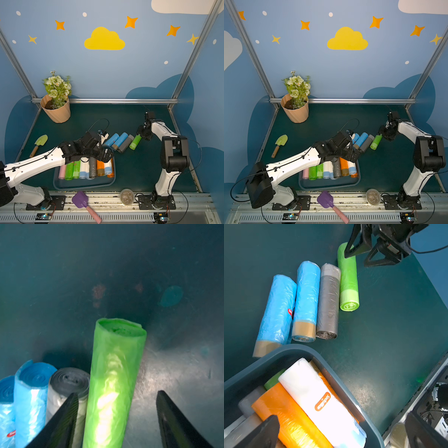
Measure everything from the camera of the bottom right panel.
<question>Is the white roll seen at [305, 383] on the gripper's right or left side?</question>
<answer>left</answer>
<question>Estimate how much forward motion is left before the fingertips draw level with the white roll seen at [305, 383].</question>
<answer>2.6in</answer>
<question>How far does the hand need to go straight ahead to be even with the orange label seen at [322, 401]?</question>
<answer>2.2in</answer>
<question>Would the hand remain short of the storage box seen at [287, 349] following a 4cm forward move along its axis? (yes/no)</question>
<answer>yes</answer>
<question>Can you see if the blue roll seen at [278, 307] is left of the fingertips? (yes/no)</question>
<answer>yes</answer>
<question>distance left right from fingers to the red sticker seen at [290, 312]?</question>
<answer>left: 3.7in</answer>
